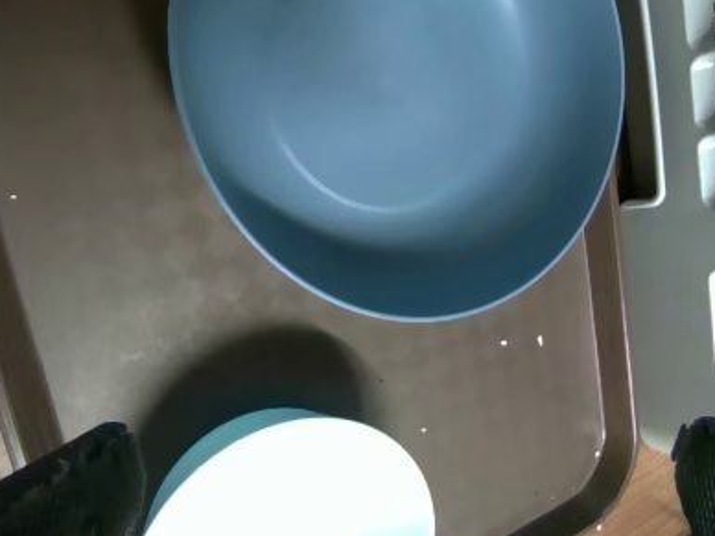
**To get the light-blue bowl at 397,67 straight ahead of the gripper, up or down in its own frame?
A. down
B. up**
B.

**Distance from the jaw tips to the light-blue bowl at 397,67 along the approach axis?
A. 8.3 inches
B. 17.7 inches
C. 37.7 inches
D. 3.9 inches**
A.

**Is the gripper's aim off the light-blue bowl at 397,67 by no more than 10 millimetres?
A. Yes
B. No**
B.

